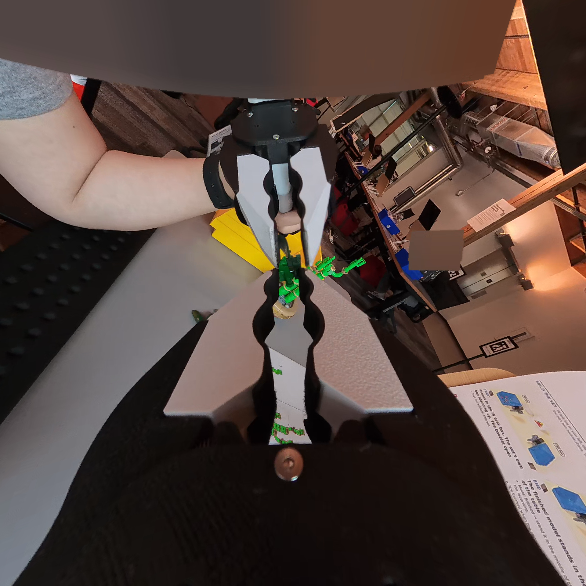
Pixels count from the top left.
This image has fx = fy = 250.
Prompt: how far away is pixel (332, 206) from the camera in this shot
Response: 205 mm

Prompt: From where this photo was taken, how far away is pixel (78, 105)?
Response: 269 mm

Prompt: Who is nearer to the camera, pixel (153, 250) or pixel (353, 255)?
Response: pixel (153, 250)

Prompt: Looking at this photo, what's the depth of pixel (522, 25)?
Response: 3489 mm

